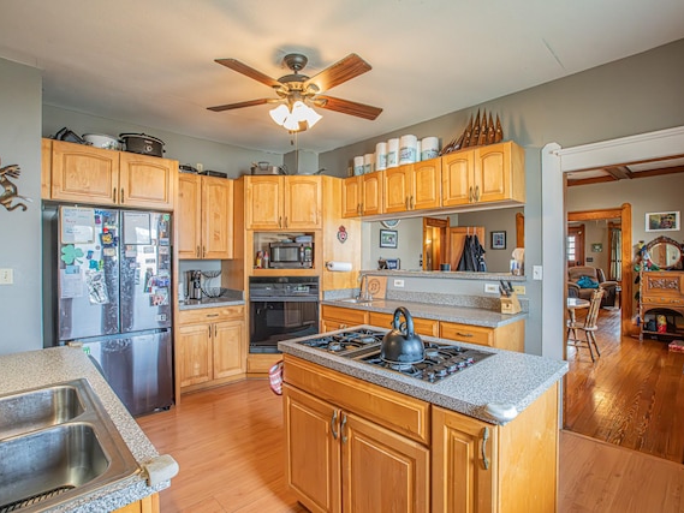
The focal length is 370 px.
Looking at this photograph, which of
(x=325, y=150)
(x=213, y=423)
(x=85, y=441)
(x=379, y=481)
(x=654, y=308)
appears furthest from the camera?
(x=654, y=308)

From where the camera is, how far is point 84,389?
4.21 ft

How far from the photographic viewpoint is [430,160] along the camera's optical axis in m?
3.31

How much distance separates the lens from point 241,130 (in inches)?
156

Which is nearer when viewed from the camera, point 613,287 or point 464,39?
point 464,39

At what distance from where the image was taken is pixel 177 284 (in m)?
3.32

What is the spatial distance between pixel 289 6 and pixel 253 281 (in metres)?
2.66

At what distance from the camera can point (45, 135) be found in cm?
320

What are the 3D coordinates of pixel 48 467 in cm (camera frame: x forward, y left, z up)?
(104, 84, -60)

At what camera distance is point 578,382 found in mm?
3848

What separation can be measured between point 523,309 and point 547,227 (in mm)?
683

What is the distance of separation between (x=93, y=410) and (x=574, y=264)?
11.0 meters

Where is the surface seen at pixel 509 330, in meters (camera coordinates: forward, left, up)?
(2.85, -1.27, -0.57)

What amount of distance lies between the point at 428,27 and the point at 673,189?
594 cm

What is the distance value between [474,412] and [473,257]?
2737 millimetres

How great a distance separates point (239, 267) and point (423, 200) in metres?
2.09

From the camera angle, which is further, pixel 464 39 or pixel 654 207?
pixel 654 207

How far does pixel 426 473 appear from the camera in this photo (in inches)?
50.4

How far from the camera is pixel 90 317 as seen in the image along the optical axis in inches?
113

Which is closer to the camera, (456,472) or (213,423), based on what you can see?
(456,472)

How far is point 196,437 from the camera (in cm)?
274

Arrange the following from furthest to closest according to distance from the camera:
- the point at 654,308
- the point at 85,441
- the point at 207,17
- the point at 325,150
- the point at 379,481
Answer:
1. the point at 654,308
2. the point at 325,150
3. the point at 207,17
4. the point at 379,481
5. the point at 85,441

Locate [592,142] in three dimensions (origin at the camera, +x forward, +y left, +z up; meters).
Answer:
(2.71, -1.80, 0.82)
